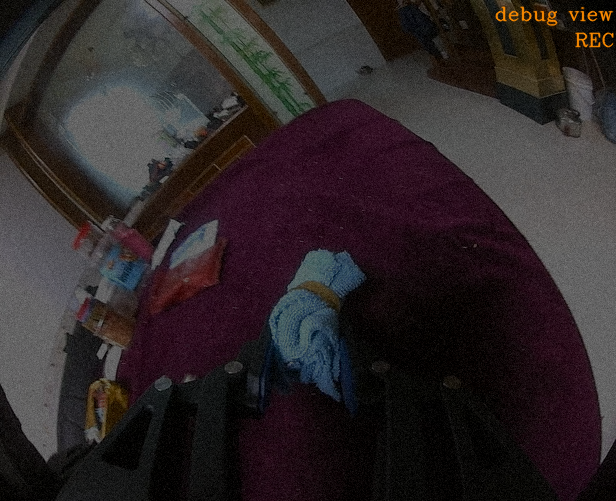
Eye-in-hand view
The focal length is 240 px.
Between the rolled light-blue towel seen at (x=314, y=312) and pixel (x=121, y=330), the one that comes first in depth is the rolled light-blue towel seen at (x=314, y=312).
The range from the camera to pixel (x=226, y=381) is 69 millimetres.
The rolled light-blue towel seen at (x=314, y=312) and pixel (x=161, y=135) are 1412 millimetres apart.
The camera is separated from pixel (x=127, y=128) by 911 millimetres.
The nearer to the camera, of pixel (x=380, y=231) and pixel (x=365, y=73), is pixel (x=380, y=231).
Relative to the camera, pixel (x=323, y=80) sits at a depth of 3050 millimetres.
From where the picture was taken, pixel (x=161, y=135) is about 1004 millimetres away.
